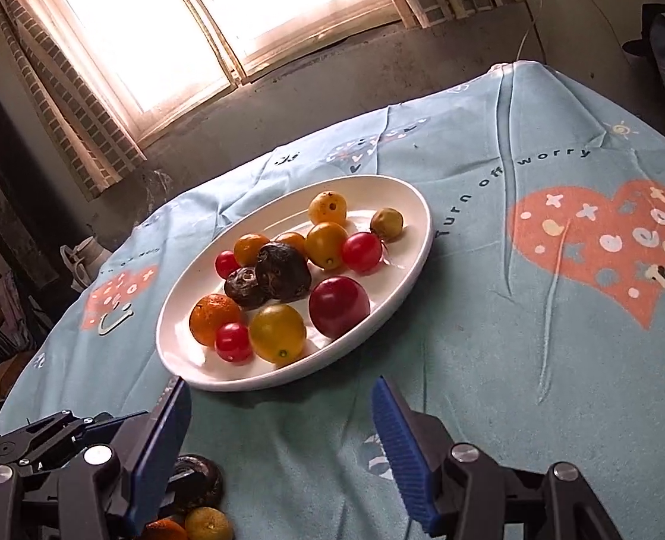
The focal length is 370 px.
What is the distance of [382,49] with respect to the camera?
0.918 m

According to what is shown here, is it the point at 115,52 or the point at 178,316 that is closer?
the point at 178,316

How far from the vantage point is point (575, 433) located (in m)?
0.123

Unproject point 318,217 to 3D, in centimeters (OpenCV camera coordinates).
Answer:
(-1.3, -4.9, 34.3)

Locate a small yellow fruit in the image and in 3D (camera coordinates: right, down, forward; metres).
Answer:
(210, 527), at (-0.060, 0.135, 0.148)

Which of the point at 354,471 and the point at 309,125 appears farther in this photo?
the point at 309,125

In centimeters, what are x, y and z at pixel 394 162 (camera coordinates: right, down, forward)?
(7.0, -11.9, 39.0)

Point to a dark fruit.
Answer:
(214, 480)

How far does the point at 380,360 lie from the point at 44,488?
0.187m

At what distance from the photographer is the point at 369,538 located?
0.429 ft

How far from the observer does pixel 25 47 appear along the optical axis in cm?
77.4

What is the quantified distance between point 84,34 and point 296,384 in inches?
62.14

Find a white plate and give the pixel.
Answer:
(414, 258)

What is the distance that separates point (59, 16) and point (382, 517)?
5.657 feet

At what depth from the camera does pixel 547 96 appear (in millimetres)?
361

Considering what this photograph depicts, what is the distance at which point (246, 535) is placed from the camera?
15.3 centimetres

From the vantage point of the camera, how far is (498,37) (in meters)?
0.812

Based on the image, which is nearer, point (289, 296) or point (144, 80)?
point (289, 296)

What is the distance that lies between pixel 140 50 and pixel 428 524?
1.472 metres

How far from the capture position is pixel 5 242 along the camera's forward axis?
134.3 centimetres
